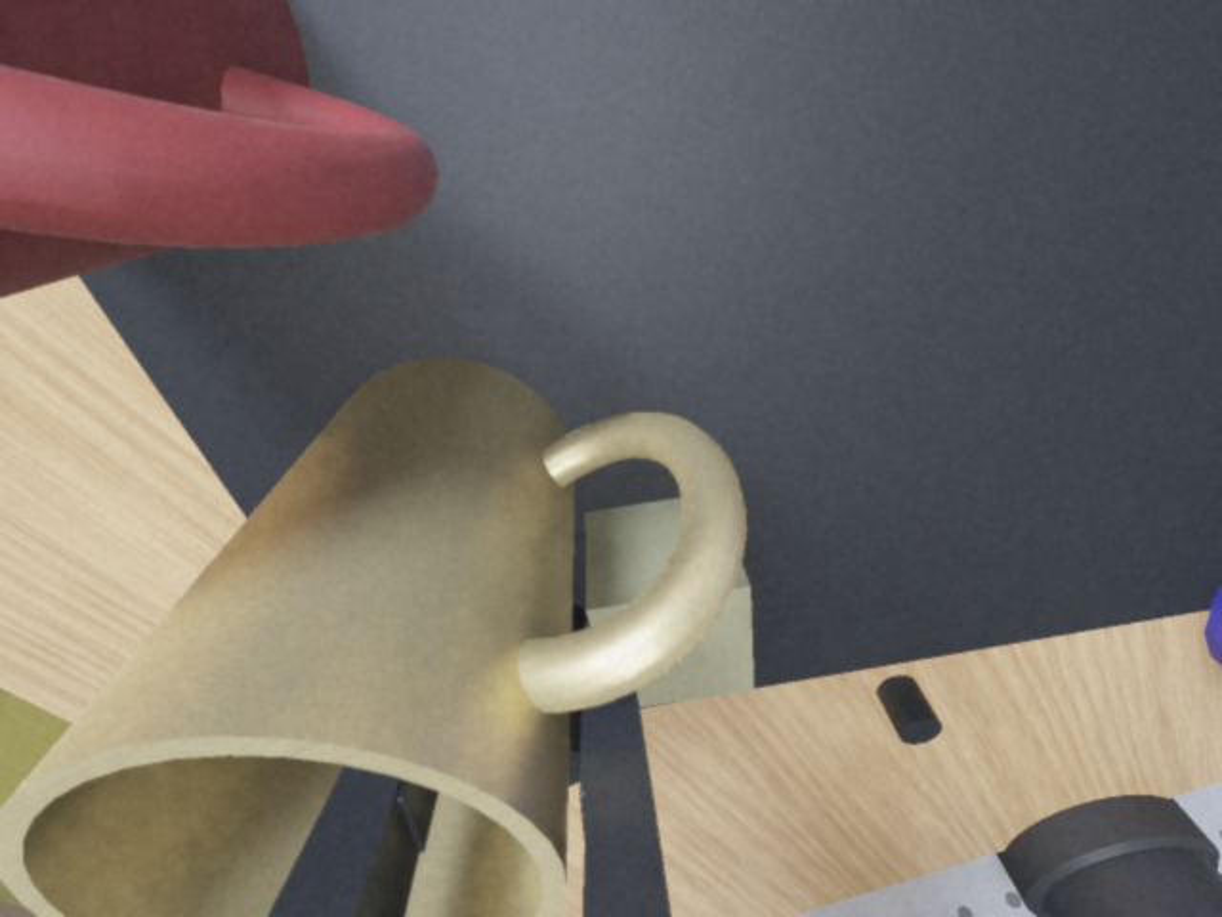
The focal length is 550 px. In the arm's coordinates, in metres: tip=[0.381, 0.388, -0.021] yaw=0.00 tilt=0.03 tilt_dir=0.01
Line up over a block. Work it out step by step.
Block: pixel (631, 566)
Going straight down, the gripper lands at: (543, 470)
Offset right in the image ≈ 0.022 m
Offset up in the image ≈ -0.017 m
Image right, in the arm's axes = (cos(yaw), sin(yaw)) = (cos(0.00), sin(0.00)) = (1.000, 0.000)
Image up, in the arm's axes = (-sin(yaw), cos(yaw)) = (0.000, 1.000)
Move = offset right × image right + offset up × image up = 0.022 × (1.000, 0.000) + (-0.017) × (0.000, 1.000) = (0.022, -0.017) m
Goal = tip + move = (0.381, 0.388) + (0.022, -0.017) = (0.403, 0.371) m
Distance to move = √(0.022² + (-0.017)²) = 0.028 m
Lined up before moving (within 0.02 m)? 0.028 ≥ 0.02, so no
